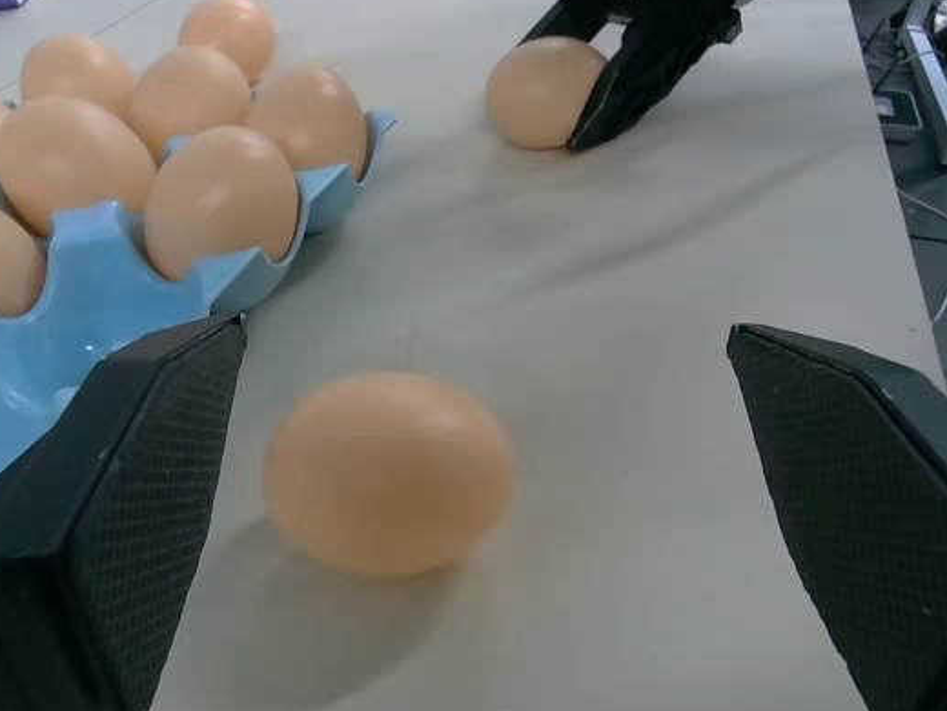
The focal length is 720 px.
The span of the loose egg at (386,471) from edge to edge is 4.9 centimeters.
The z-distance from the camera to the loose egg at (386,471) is 13.6 centimeters.
